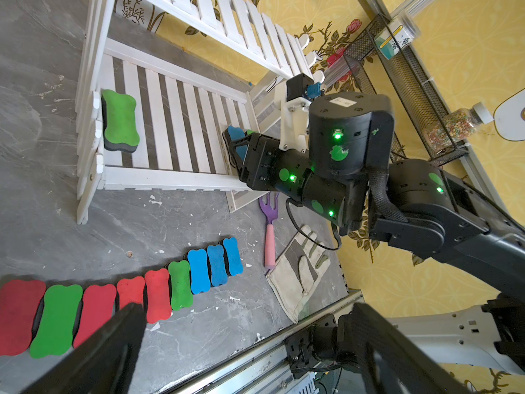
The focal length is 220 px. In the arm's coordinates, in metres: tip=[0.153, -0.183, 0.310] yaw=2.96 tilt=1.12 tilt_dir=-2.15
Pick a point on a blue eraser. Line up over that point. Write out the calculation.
Blue eraser: at (197, 256)
Where the gripper would land: (105, 321)
Error right in the image ≈ 0.122 m
Error up in the image ≈ 0.099 m
Image right, in the arm's axes = (cos(yaw), sin(yaw)) = (cos(2.96), sin(2.96)) = (-0.984, 0.181)
Image up, in the arm's axes = (-sin(yaw), cos(yaw)) = (-0.181, -0.984)
Move = error right * image right + error up * image up = 0.122 * (-0.984, 0.181) + 0.099 * (-0.181, -0.984) = (-0.138, -0.075) m
Target = tip + move = (0.153, -0.183) + (-0.138, -0.075) = (0.015, -0.258) m
Distance to move = sqrt((-0.138)^2 + (-0.075)^2) = 0.157 m
Lined up to begin with (within 0.02 m)? 0.157 >= 0.02, so no
